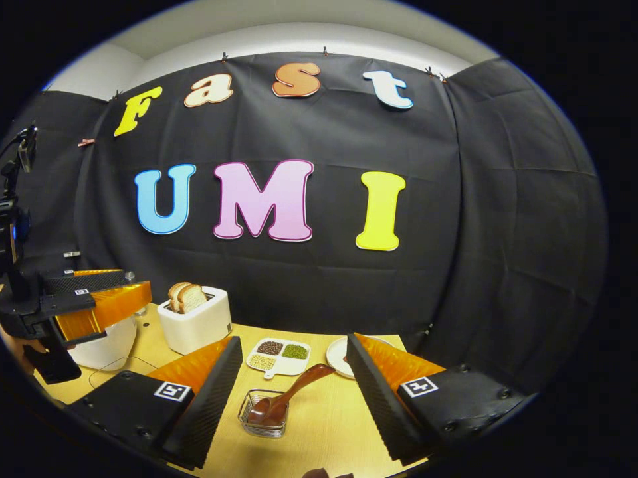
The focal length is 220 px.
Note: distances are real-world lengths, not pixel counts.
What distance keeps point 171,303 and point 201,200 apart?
1.439 feet

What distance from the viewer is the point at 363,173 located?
0.674m

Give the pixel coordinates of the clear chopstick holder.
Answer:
(276, 432)

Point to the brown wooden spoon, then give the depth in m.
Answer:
[284,397], 0.251 m

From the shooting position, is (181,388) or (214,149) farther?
(214,149)

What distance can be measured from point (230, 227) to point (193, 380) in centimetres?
68.7

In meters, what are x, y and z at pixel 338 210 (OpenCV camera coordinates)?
(0.065, -0.104, 0.688)

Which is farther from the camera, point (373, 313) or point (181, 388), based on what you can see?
point (373, 313)

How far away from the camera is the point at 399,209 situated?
68.9cm

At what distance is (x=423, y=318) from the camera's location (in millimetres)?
745

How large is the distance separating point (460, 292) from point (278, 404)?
0.727 metres

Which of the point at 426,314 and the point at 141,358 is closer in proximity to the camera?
the point at 141,358

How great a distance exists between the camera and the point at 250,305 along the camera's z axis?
734mm

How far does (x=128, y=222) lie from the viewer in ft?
2.211

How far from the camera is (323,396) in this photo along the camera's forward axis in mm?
342

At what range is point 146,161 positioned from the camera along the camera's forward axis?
0.645 meters

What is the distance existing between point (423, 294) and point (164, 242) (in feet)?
3.461

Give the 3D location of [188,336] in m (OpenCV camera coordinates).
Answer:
(-0.316, 0.279, 0.402)

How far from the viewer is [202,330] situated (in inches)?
17.42
